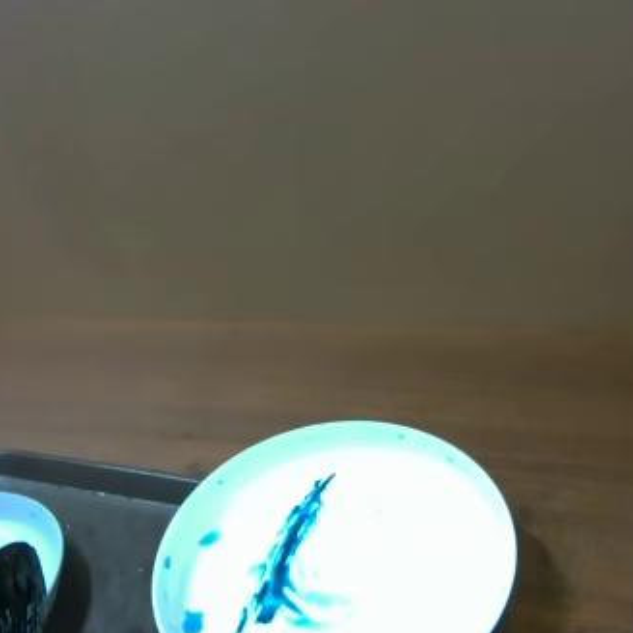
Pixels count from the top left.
In the approach direction, what's the distance between the fingertips and the wet tray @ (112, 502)? Tell me briefly.
=> 10.3 inches.
How far apart are the fingertips and the plate @ (336, 562)? Tell me briefly.
=> Looks like 9.9 inches.
Relative to the gripper, how far over to the left or right is the wet tray? Tell me briefly.
=> Should be 6.2 inches to the left.
